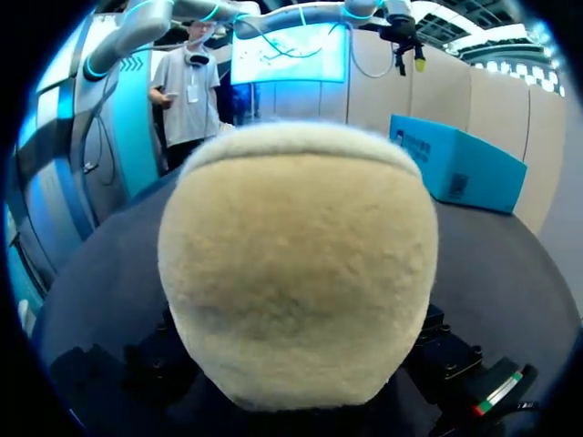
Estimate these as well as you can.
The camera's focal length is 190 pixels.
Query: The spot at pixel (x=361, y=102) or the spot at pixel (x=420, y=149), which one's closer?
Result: the spot at pixel (x=420, y=149)
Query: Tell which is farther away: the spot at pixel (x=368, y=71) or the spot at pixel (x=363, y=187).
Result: the spot at pixel (x=368, y=71)
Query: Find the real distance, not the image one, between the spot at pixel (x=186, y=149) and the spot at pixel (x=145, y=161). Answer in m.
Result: roughly 1.35 metres
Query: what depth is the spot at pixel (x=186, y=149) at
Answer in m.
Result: roughly 0.97 metres
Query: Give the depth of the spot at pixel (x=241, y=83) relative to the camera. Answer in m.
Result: roughly 1.39 metres
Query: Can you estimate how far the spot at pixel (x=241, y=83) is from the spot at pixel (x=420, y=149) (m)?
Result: roughly 1.78 metres
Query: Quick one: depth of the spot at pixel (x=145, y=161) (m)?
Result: roughly 1.60 metres
